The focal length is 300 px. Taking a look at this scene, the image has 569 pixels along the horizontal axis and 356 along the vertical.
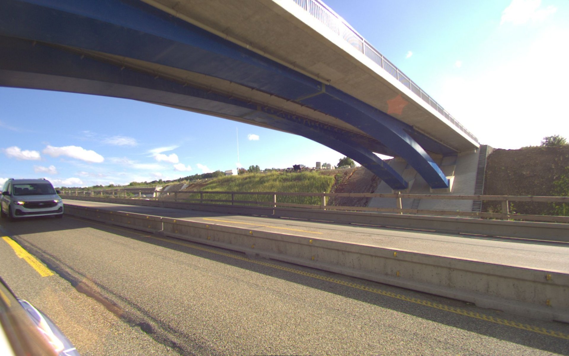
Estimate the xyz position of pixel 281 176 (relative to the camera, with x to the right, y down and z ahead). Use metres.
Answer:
(0.23, -0.11, 65.45)

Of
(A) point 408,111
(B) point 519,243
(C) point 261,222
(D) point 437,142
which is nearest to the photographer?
(B) point 519,243

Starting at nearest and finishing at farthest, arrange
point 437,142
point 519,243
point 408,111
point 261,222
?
1. point 519,243
2. point 261,222
3. point 408,111
4. point 437,142

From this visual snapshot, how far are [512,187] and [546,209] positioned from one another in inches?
198

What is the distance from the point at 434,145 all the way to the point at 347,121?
19.7 metres

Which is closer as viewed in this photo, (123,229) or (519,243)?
(519,243)

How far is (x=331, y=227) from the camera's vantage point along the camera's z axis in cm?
1078

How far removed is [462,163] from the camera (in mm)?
42433

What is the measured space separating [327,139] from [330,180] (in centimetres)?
2680

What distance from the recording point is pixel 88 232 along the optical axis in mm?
9448

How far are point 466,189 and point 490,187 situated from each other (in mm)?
2481

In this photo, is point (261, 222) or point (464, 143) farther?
point (464, 143)

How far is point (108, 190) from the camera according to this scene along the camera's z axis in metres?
32.6

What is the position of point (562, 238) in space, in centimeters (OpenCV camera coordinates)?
(768, 161, 804)

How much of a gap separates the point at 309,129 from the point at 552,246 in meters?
18.6

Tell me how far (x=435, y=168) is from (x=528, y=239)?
27.1m

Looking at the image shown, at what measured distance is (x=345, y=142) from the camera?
93.7 ft

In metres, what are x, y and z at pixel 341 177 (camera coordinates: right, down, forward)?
(11.25, 0.16, 53.75)

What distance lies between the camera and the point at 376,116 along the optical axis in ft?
71.9

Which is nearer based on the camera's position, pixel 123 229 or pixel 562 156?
pixel 123 229

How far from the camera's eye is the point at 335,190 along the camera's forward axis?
166 feet

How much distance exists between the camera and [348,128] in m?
27.8

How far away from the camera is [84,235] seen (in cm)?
898
